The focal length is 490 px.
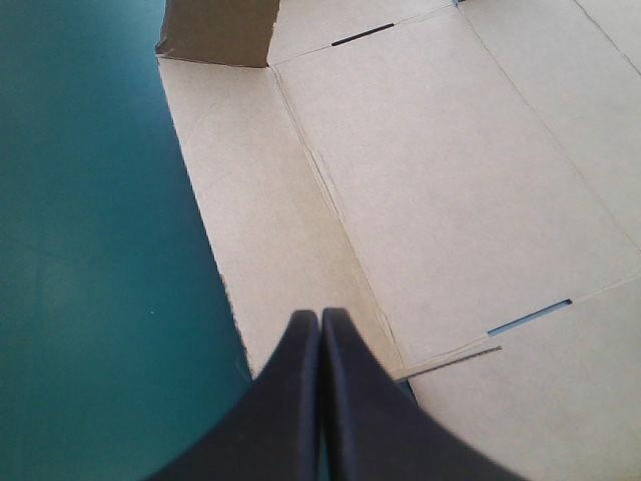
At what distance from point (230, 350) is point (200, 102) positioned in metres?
0.200

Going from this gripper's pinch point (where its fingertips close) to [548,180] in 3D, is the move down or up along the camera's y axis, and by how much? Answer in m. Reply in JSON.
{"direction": "up", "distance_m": 0.057}

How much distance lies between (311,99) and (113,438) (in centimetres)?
27.7

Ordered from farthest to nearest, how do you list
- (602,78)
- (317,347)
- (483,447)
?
1. (602,78)
2. (483,447)
3. (317,347)

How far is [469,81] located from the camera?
40.4 cm

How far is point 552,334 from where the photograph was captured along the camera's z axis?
1.034 ft

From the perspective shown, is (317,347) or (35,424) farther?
(35,424)

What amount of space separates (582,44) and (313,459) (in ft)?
1.477

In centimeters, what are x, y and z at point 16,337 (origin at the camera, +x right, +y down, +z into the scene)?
(-19.9, 8.1, 33.3)

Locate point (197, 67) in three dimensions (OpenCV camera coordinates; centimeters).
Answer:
(-10.0, -12.5, 42.0)

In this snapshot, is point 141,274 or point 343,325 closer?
point 343,325

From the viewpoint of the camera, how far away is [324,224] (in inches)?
13.93

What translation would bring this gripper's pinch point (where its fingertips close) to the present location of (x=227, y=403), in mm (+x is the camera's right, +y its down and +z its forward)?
(-56, 84, 188)

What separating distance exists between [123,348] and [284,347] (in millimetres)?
266

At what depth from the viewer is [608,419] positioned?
29.4 centimetres

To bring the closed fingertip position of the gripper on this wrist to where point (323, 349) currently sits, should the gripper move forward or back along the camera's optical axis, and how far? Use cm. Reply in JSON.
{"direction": "back", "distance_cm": 2.4}

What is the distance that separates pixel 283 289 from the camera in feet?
1.095

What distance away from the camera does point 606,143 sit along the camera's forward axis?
0.374m

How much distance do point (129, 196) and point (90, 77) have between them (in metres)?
0.129

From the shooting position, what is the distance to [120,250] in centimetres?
35.7

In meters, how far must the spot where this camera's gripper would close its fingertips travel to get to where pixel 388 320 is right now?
0.212

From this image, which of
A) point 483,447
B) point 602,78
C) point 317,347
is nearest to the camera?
point 317,347

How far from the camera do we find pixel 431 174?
0.368 m

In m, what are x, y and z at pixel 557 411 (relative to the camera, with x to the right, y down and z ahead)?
(0.143, 0.116, 0.297)

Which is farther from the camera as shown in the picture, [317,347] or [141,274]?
[141,274]

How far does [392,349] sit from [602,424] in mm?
127

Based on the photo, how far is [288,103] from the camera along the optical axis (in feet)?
1.318
